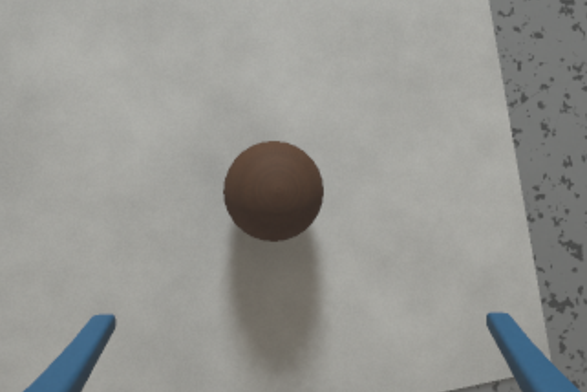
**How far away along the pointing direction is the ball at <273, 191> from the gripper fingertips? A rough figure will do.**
0.08 m more.

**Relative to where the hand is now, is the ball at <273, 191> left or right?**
It's left for the ball at <273, 191>.

